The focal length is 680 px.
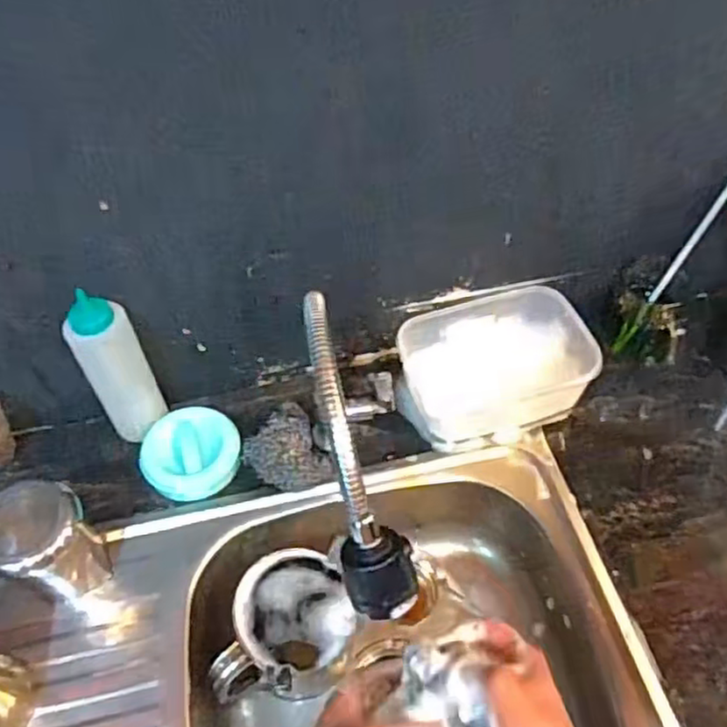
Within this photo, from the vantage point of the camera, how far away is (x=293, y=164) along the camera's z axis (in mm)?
607

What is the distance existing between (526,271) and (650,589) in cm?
35.2

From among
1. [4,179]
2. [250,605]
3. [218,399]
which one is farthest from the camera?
[218,399]

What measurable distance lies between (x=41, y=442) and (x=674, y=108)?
0.76 metres

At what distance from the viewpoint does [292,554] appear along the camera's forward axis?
0.68 metres

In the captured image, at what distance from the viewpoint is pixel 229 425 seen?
745 millimetres

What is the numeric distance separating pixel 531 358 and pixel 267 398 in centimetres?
31.6

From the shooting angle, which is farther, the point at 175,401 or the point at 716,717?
the point at 175,401

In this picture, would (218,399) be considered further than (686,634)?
Yes

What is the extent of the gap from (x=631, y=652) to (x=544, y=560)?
128mm

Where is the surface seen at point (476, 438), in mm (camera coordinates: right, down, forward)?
(123, 81, 741)

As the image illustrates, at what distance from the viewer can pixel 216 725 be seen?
649 millimetres

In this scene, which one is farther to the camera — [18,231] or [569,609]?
[569,609]

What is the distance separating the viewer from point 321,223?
0.66 meters

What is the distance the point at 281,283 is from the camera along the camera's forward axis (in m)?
0.71

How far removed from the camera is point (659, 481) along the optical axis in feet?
2.37

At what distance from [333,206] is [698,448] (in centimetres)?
47.4

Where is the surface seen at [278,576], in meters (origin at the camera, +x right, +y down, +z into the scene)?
(-0.083, 0.209, 0.668)

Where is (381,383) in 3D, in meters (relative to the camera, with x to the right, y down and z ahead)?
(0.018, 0.020, 0.696)

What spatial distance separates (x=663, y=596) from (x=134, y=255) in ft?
1.95

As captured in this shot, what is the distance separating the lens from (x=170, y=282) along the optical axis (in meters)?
0.68

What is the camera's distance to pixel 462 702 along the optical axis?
0.48m

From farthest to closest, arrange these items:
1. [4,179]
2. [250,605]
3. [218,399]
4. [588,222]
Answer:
[218,399], [588,222], [250,605], [4,179]
